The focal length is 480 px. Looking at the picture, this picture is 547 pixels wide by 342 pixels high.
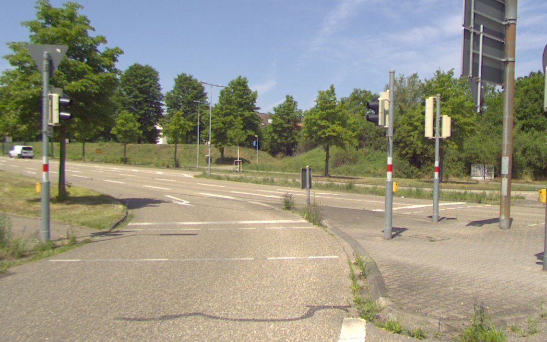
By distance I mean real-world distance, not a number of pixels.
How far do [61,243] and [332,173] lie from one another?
39.3m

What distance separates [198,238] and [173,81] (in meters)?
68.5

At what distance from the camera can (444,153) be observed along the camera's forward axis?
39027 millimetres

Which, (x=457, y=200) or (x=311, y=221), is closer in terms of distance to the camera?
(x=311, y=221)

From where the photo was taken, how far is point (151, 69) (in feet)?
265

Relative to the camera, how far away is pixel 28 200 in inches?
705

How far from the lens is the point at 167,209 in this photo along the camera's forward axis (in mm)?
17201

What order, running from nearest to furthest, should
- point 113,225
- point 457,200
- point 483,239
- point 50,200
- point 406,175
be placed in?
point 483,239, point 113,225, point 50,200, point 457,200, point 406,175

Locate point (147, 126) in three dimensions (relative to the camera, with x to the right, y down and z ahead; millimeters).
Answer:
(-20400, -6881, 78645)

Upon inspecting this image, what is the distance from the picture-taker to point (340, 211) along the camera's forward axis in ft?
50.0

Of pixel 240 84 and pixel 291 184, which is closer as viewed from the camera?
pixel 291 184

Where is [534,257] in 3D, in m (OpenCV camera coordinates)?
(4.45, 1.41, 7.89)

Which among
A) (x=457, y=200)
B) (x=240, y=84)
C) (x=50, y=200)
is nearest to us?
(x=50, y=200)

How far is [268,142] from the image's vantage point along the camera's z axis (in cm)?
7292

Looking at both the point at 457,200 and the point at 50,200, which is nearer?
the point at 50,200

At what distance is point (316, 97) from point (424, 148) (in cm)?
1188

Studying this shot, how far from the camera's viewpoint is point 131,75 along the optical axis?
8022cm

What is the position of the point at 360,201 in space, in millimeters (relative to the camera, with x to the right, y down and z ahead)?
(3749, 1265, 20279)

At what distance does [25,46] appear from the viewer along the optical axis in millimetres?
10076

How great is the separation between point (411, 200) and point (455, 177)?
25.8m

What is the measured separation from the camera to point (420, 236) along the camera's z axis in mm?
10267

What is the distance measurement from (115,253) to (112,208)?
24.9ft

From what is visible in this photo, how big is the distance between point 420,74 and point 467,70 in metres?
50.1
